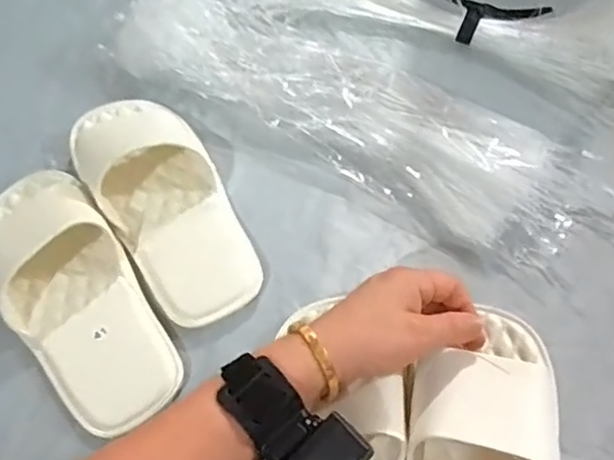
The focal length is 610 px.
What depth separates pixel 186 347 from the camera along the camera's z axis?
463mm

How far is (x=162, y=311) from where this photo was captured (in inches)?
18.76

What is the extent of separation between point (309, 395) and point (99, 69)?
1.462ft

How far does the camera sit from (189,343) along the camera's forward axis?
0.47 meters

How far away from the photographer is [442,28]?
631 mm

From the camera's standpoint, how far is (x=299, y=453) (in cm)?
34.0

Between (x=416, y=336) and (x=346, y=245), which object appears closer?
(x=416, y=336)

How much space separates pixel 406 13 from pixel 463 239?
286mm

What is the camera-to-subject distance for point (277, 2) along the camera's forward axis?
2.132 ft

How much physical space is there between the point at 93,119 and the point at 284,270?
233mm

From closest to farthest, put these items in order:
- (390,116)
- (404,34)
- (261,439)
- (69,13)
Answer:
(261,439), (390,116), (404,34), (69,13)

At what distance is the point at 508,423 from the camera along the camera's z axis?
374mm

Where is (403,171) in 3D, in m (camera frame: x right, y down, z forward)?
(0.085, -0.050, 0.525)

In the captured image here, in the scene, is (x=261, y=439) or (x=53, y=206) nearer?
(x=261, y=439)

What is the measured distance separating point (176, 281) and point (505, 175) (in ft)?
0.91

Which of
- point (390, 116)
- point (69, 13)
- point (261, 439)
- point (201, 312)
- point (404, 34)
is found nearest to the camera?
point (261, 439)

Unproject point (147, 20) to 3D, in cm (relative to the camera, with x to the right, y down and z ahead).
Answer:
(-15.1, -20.1, 61.9)

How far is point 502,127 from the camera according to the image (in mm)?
513

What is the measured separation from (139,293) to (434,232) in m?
0.24

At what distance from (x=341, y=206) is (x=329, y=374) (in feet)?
0.66

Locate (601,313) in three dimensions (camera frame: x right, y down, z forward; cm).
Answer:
(22.8, 6.5, 44.4)

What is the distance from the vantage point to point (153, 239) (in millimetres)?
516

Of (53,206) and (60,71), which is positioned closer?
(53,206)
